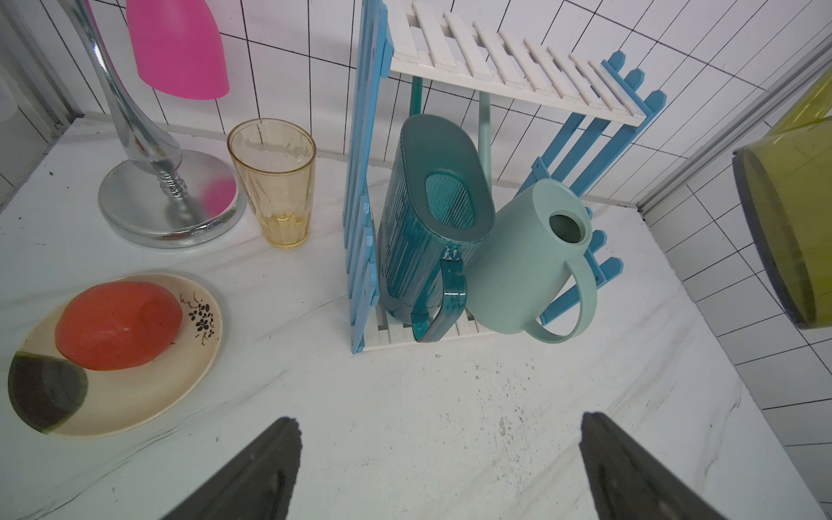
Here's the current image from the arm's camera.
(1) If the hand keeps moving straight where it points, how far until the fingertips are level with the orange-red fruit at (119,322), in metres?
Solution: 0.138 m
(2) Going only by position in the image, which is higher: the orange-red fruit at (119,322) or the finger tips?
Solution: the orange-red fruit at (119,322)
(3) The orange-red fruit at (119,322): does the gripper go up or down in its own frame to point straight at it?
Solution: down
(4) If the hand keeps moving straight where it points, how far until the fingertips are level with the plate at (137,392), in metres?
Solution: 0.131 m
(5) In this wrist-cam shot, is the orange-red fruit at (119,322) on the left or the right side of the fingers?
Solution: left
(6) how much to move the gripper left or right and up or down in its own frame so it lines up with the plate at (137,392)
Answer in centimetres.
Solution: left 27.5 cm and down 14.1 cm
